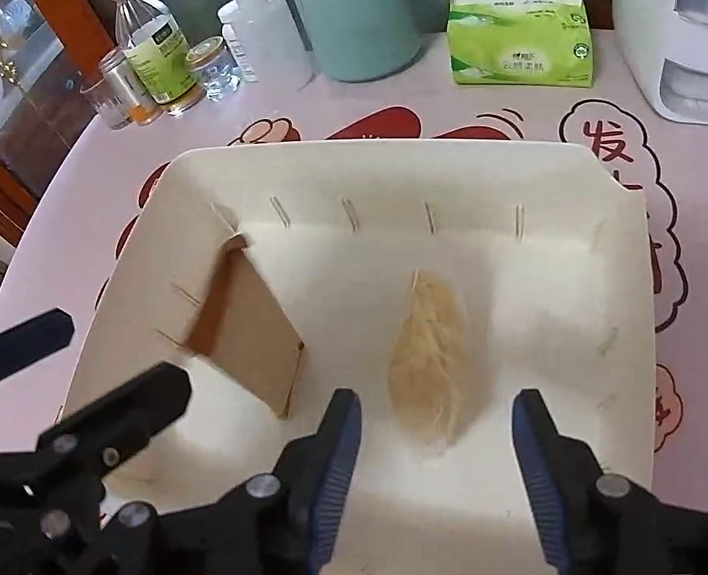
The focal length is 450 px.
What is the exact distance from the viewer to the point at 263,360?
0.772 ft

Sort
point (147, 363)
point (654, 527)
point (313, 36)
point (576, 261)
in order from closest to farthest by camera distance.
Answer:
point (654, 527) → point (576, 261) → point (147, 363) → point (313, 36)

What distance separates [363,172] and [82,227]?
39.5 cm

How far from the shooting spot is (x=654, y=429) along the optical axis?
5.31 inches

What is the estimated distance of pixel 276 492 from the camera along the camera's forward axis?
79 millimetres

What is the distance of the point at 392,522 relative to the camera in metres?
0.230

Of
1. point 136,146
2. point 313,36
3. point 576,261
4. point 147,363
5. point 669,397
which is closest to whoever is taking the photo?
point 669,397

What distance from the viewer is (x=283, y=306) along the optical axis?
321 mm

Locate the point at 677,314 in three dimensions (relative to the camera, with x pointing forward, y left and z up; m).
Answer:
(0.229, -0.203, -0.018)

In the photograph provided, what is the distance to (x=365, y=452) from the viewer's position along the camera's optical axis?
0.255 meters

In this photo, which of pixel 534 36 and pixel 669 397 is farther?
pixel 534 36

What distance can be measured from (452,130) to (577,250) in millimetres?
157

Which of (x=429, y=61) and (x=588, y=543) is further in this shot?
(x=429, y=61)

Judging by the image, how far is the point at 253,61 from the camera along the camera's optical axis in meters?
0.438

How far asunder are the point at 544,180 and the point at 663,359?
0.434ft

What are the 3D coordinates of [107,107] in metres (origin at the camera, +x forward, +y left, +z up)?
(0.534, 0.364, 0.249)

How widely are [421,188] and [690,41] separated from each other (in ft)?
0.749

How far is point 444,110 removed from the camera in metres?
0.373

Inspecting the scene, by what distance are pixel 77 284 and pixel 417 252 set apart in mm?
370

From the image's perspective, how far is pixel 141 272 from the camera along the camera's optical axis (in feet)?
0.955

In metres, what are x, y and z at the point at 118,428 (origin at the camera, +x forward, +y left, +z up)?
(0.104, 0.065, -0.037)

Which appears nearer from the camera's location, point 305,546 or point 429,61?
point 305,546

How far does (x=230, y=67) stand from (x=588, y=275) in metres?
0.453
